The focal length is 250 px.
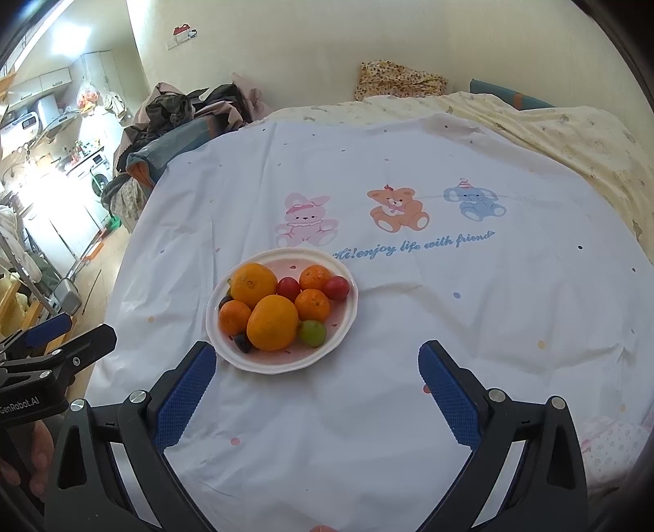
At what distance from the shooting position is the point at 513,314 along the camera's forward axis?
0.24m

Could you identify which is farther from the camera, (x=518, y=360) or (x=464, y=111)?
(x=464, y=111)

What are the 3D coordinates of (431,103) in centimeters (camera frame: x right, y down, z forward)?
(55.1, -81.3, 92.2)

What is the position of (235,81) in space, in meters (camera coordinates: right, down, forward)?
(-0.475, -1.105, 1.098)

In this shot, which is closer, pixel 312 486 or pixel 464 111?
pixel 312 486

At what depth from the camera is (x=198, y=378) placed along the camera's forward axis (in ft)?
0.29

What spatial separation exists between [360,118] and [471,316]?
0.90 m

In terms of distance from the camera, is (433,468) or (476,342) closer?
(433,468)

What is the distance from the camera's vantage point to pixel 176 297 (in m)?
0.34

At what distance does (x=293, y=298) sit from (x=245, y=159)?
0.51 m

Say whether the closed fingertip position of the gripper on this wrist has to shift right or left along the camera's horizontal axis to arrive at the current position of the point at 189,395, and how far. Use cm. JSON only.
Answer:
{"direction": "left", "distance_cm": 5.1}

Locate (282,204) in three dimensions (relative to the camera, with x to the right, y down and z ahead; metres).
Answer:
(-0.070, -0.137, 0.498)

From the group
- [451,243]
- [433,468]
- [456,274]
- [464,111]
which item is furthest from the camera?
[464,111]

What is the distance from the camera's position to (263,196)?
0.52m

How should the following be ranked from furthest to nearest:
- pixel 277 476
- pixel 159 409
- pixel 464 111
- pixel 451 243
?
pixel 464 111 > pixel 451 243 > pixel 277 476 > pixel 159 409

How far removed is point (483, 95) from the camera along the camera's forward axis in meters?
0.79

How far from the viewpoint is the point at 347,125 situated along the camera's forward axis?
807 millimetres

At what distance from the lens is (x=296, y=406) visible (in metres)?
0.23

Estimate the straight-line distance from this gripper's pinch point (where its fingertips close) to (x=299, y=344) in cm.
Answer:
16.9

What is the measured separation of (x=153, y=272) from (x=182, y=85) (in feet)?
4.99

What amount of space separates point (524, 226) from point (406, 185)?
0.25 m

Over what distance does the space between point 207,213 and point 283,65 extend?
1.30 m

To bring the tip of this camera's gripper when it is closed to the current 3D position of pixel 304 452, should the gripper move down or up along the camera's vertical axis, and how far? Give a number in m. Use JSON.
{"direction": "down", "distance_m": 0.133}

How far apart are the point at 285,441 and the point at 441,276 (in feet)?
0.90

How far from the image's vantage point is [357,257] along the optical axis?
0.37 metres

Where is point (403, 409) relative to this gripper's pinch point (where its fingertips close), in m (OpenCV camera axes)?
(0.081, 0.094, 0.076)

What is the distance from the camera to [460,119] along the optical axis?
1.999 feet
